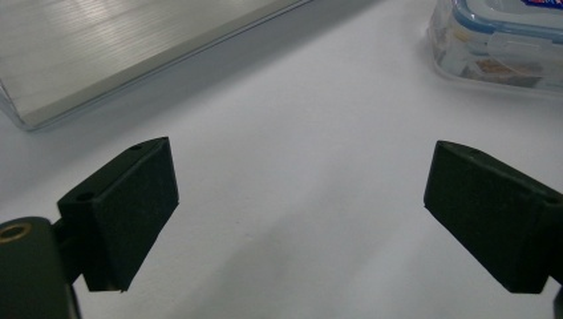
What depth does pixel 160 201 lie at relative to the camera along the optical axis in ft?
0.290

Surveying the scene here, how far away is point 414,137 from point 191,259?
156 mm

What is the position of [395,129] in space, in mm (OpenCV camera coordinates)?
(77, -20, 194)

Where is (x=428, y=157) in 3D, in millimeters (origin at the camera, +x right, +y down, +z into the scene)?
(93, -1, 182)

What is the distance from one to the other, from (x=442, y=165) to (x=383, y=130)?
0.107 metres

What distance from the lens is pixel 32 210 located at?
0.156 m

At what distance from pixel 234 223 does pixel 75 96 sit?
13.7 centimetres

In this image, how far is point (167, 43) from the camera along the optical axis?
216 mm

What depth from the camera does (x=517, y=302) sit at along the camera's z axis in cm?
13.6

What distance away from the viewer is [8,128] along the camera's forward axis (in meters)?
0.186

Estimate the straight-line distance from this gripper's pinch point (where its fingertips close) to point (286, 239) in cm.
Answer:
5.6

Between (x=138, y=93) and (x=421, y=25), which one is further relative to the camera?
(x=421, y=25)

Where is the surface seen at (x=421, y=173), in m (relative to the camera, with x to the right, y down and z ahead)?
(0.085, 0.008, 0.175)

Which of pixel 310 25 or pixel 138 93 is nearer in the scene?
pixel 138 93

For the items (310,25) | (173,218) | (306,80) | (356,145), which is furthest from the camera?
(310,25)

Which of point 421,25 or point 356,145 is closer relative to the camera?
point 356,145

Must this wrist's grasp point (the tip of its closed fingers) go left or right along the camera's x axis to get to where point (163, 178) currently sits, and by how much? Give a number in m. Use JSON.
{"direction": "left", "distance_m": 0.047}

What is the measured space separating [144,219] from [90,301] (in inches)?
3.35

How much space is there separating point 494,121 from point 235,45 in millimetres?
204

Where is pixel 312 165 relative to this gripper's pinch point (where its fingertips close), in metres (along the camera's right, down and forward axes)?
(0.009, 0.002, 0.065)

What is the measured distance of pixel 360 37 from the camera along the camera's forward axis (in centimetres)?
25.2

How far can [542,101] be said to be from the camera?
0.700ft

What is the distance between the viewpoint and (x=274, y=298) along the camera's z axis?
0.441 ft

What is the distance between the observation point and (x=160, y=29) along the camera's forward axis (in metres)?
0.226

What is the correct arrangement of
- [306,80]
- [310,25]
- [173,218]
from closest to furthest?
[173,218] < [306,80] < [310,25]

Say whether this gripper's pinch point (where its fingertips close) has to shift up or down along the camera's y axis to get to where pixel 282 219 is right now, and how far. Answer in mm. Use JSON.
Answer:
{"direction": "down", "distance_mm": 31}

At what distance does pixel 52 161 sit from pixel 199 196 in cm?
9.5
